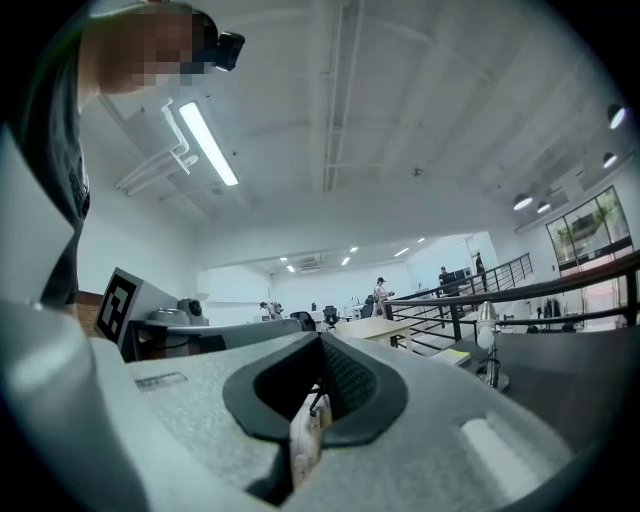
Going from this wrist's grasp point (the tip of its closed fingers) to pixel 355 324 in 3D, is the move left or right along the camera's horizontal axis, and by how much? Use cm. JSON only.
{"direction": "right", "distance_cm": 54.2}

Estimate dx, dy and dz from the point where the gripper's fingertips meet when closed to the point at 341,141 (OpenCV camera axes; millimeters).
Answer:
(281, -1675, 1715)

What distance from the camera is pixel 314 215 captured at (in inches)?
109.45

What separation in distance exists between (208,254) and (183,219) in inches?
33.11

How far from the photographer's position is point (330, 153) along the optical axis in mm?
2145

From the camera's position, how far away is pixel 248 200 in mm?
2625

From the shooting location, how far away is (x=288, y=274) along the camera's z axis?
5164mm

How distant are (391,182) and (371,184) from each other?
0.507 metres

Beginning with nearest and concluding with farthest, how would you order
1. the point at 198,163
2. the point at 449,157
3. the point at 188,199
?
the point at 198,163 < the point at 188,199 < the point at 449,157

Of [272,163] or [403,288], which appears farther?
[403,288]

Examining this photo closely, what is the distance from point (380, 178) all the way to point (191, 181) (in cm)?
353.3

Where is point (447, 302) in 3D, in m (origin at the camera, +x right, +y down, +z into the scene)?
(1.194, 0.442, 1.159)

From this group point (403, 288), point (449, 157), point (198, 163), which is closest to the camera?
point (198, 163)

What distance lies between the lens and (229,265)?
2.591 meters

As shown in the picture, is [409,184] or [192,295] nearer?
[192,295]

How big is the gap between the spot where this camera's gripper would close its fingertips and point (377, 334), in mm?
1740

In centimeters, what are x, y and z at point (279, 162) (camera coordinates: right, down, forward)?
(-68.2, -150.0, 213.8)

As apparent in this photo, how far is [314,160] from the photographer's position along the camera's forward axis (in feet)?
6.890

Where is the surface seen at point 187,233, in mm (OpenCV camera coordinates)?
(-2588, -436, 2314)

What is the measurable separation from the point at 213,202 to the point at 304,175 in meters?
1.824

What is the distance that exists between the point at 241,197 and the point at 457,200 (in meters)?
5.047

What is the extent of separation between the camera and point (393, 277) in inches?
200.15

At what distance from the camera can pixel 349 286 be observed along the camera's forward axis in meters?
5.124

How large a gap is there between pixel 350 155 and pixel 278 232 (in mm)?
1891

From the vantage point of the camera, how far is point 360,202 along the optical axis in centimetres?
287.4

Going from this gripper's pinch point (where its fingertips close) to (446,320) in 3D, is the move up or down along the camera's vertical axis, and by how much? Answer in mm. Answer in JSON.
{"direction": "down", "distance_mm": 598}

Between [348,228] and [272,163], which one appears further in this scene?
[348,228]
